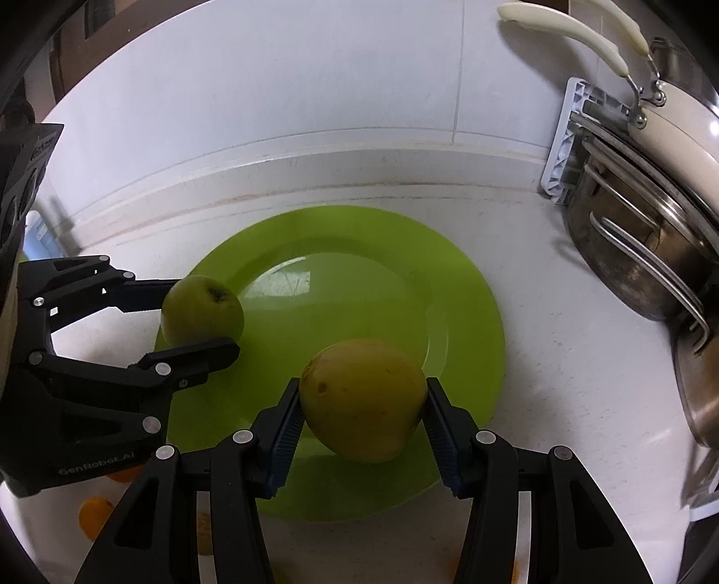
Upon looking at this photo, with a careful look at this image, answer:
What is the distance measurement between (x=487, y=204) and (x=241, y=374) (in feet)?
0.909

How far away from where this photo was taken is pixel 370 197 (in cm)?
26.7

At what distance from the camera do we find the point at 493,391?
123 mm

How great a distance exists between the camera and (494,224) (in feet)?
0.783

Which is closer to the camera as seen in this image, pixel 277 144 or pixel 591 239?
pixel 591 239

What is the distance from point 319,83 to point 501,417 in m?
0.307

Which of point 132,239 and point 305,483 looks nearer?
point 305,483

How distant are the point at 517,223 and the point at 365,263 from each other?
170 millimetres

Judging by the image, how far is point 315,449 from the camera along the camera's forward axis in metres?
0.120

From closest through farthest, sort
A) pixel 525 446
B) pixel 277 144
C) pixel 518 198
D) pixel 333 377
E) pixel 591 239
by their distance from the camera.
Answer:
pixel 333 377 < pixel 525 446 < pixel 591 239 < pixel 277 144 < pixel 518 198

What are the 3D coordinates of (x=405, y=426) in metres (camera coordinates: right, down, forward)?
(0.014, 0.039, 0.085)

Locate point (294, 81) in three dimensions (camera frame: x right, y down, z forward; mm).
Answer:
(-66, -216, 192)

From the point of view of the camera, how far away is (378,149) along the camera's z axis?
24.8cm

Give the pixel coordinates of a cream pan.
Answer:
(674, 135)

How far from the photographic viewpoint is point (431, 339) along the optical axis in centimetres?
15.5

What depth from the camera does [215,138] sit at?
0.734 feet

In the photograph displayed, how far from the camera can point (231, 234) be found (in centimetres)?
24.0

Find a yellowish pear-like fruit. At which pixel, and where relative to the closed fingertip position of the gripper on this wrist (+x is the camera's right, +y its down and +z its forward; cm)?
[362,400], offset (-0.2, -0.8, -4.6)

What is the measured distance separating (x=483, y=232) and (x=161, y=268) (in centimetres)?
31.2
